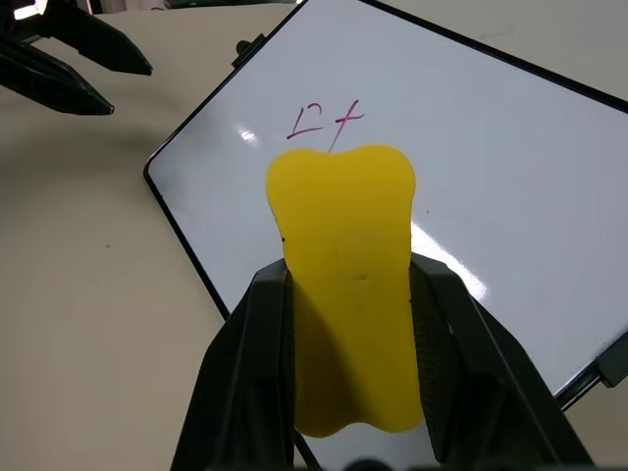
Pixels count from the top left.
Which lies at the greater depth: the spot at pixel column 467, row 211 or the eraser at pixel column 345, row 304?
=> spot at pixel column 467, row 211
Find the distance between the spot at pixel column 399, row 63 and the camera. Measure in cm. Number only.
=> 22.7
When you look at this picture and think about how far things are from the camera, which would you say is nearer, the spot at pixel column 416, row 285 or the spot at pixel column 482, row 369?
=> spot at pixel column 482, row 369
